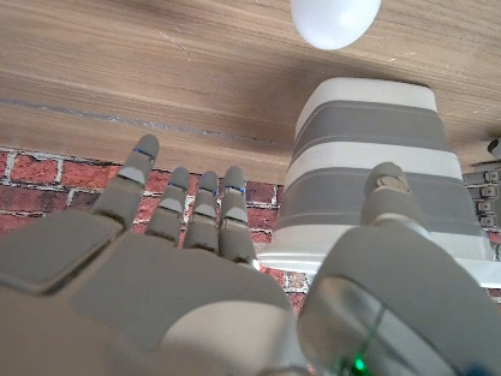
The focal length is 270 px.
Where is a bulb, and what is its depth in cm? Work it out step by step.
Location: (337, 1)
Edges: (291, 4), (380, 4)
Span in pixels = 380 - 291 = 89 px
Physical span ~ 5.6 cm
Distance = focal length * physical span / span in pixels = 270 * 5.6 / 89 = 17.0 cm
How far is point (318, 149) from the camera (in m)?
0.28
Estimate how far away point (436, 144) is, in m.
0.28
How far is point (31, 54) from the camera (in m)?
0.31
